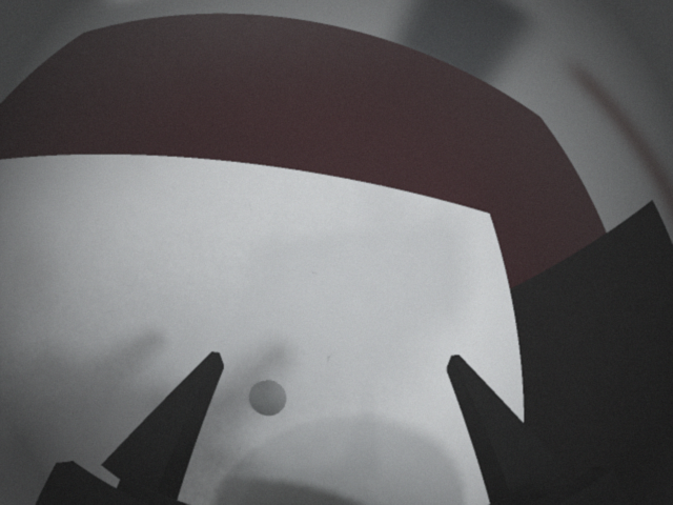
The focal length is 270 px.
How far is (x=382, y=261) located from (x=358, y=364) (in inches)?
3.30

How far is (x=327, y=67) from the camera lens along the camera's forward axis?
2149 millimetres

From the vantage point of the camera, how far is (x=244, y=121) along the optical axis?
5.048ft

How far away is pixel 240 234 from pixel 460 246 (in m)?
0.201

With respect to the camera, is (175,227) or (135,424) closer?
(135,424)

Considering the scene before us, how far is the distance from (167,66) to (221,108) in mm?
1055

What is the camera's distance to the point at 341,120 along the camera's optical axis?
1.766 metres

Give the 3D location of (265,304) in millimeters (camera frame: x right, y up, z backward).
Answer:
(-48, -35, -175)

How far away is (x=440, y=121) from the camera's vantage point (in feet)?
7.123

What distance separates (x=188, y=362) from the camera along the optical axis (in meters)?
0.144

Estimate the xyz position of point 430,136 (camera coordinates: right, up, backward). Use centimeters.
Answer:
(78.0, 96.4, -198.6)

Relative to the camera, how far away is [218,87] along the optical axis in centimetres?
166.1

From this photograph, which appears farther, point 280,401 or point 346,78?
point 346,78

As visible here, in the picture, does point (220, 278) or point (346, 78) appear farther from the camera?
point (346, 78)

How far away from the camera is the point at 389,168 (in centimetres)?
164.5

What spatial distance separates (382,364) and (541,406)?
524 mm

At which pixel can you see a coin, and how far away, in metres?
(267,398), 0.146 metres

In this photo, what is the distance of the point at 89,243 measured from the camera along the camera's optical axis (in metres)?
0.153
